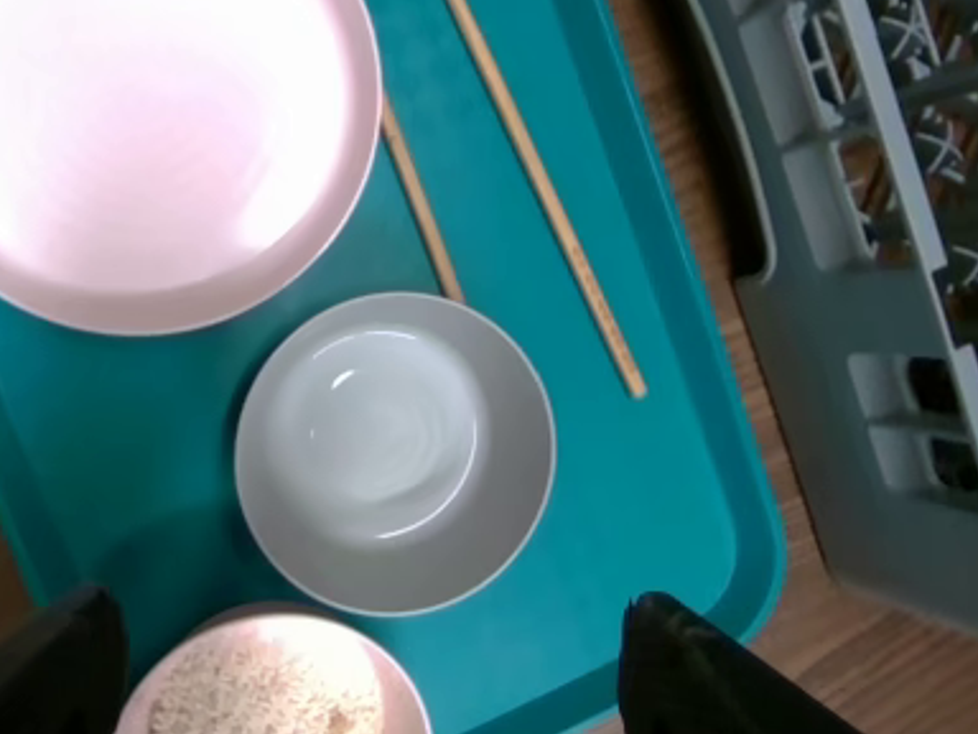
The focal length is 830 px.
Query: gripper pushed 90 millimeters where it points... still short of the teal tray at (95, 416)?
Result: Yes.
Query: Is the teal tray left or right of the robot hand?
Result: Left.
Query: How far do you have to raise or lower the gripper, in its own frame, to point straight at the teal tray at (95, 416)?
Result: Down: 104 millimeters.
